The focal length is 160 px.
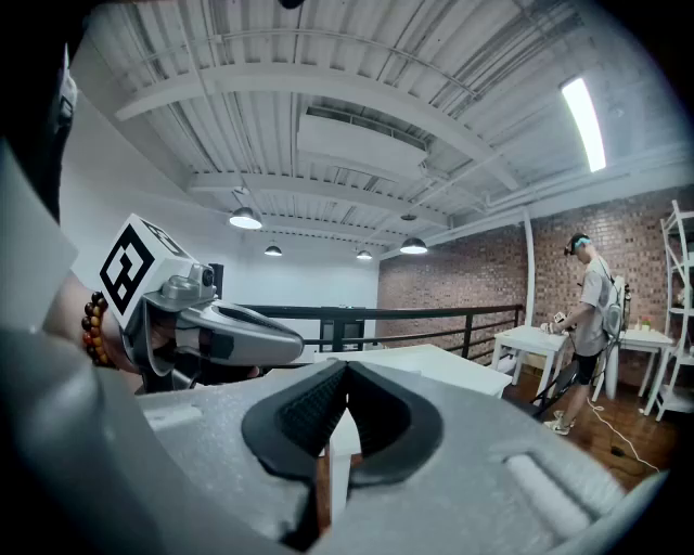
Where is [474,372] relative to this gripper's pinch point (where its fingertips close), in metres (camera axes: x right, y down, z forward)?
(0.616, 0.405, 0.508)

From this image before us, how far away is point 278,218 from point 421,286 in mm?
4553

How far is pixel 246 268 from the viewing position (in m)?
5.22

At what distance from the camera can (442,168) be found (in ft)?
6.72

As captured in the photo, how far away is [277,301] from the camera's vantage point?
217.31 inches

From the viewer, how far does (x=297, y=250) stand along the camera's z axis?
5.78 meters

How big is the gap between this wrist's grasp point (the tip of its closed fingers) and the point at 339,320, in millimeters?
1014

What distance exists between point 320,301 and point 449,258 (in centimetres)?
443.0

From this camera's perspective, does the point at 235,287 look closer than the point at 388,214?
No

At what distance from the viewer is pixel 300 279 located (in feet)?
18.97

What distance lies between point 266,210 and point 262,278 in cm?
247.3

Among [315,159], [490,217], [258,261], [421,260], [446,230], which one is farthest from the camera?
[258,261]

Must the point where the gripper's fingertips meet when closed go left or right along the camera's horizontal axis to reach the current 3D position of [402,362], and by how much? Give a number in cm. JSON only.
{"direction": "right", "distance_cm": 28.8}

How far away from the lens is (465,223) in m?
3.26

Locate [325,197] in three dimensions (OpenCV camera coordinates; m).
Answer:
(-0.410, -1.436, 2.739)

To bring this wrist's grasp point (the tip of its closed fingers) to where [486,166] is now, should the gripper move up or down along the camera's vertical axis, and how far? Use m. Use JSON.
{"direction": "up", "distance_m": 1.489}

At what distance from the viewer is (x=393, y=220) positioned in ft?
13.19

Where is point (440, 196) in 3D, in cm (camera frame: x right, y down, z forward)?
(185.3, -164.3, 285.4)

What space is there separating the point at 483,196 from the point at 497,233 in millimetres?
760

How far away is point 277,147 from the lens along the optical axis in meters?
1.88

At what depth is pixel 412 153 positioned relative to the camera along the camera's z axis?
1558 mm

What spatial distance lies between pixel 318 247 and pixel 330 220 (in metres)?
1.62

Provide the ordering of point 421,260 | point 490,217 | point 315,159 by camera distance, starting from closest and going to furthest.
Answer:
1. point 315,159
2. point 490,217
3. point 421,260

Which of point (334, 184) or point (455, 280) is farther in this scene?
point (455, 280)

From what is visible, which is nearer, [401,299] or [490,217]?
[490,217]

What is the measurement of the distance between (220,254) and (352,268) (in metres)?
4.53

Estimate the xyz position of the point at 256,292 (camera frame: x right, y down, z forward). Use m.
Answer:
(-3.244, 0.494, 5.302)
